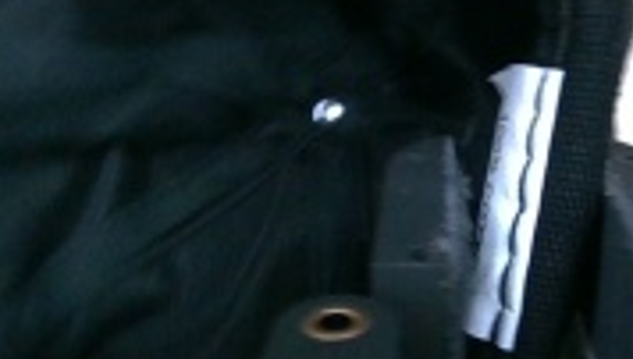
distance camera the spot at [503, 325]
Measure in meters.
0.089m
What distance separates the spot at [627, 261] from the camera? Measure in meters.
0.076m
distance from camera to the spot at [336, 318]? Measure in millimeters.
74mm
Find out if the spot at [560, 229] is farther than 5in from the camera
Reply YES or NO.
NO
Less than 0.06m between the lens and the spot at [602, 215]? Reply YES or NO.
NO
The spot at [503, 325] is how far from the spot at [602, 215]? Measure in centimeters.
1.7cm
